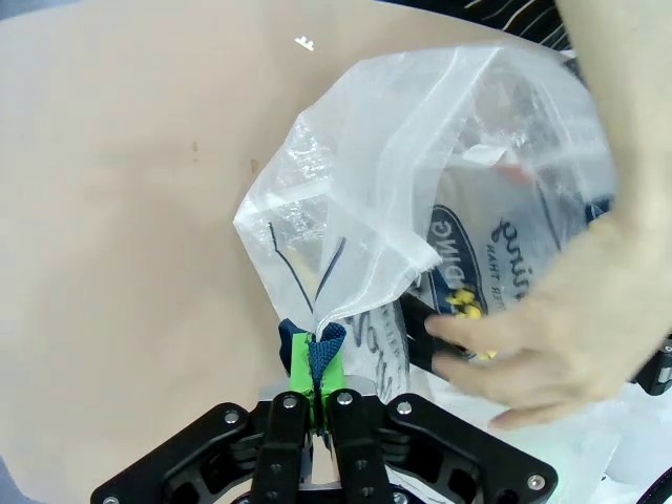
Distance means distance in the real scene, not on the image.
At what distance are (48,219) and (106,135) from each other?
0.100 m

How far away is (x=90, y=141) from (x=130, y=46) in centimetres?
10.1

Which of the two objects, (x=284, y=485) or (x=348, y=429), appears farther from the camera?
(x=348, y=429)

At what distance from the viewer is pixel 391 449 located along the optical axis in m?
0.104

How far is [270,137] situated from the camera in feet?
1.120

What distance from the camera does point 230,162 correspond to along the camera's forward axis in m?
0.335

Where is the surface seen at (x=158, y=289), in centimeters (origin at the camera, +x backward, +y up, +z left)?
(-33.2, -1.8, 17.7)

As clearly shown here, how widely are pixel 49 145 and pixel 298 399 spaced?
1.167 feet

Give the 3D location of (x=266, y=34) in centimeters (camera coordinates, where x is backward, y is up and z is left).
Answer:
(-32.2, 23.5, 7.7)

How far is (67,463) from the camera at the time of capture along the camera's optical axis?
0.319m

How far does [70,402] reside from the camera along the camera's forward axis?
31.5cm

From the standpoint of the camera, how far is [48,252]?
291mm

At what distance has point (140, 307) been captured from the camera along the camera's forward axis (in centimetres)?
32.9

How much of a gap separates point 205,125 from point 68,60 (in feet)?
0.562

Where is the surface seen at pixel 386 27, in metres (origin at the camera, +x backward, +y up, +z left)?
(-0.355, 0.265, -0.047)

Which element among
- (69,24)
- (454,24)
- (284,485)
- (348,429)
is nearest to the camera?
(284,485)

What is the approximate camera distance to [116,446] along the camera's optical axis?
13.25 inches

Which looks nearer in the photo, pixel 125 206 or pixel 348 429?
pixel 348 429

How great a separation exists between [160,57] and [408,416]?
369 mm

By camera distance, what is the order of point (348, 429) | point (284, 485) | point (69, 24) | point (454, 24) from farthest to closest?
point (454, 24), point (69, 24), point (348, 429), point (284, 485)

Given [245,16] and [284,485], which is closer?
[284,485]

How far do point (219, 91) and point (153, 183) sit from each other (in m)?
0.106

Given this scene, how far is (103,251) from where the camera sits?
1.017 feet
